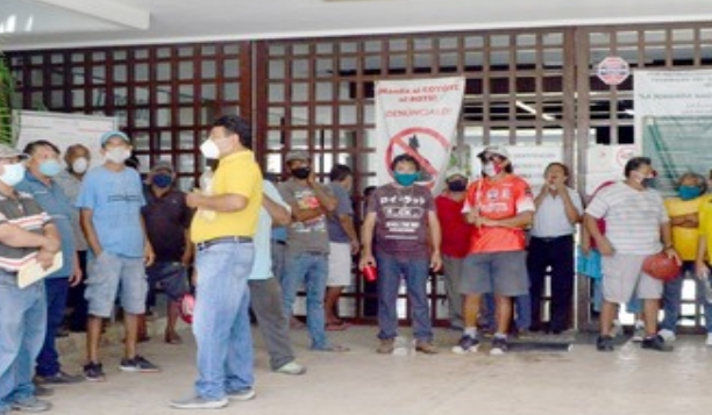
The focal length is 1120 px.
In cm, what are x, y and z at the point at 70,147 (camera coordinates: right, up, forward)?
(-212, 45, 860)

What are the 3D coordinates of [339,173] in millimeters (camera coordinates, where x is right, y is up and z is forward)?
(-130, 267, 8934)

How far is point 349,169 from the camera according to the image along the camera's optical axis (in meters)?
9.17

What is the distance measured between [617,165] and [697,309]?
1316mm

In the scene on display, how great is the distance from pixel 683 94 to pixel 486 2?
70.1 inches

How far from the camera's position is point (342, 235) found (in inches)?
360

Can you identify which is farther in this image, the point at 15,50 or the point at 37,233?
the point at 15,50

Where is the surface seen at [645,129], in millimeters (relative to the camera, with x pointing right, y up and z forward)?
(2290, 618, 8748)

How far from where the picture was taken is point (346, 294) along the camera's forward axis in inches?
386

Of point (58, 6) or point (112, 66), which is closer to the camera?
point (58, 6)

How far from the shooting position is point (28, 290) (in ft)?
18.6

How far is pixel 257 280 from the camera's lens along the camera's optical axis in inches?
274

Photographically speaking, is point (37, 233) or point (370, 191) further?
point (370, 191)

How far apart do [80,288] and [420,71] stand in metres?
3.70

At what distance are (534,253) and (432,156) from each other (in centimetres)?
125

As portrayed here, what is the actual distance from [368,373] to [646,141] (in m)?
3.20

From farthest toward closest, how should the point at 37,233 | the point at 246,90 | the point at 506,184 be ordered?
the point at 246,90
the point at 506,184
the point at 37,233

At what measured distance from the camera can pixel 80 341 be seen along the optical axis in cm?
844

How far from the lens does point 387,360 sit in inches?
299

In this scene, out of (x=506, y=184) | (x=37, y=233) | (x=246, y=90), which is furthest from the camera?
(x=246, y=90)

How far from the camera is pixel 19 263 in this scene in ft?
18.0

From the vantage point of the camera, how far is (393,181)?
8139 millimetres

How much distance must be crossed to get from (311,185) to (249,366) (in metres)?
2.24
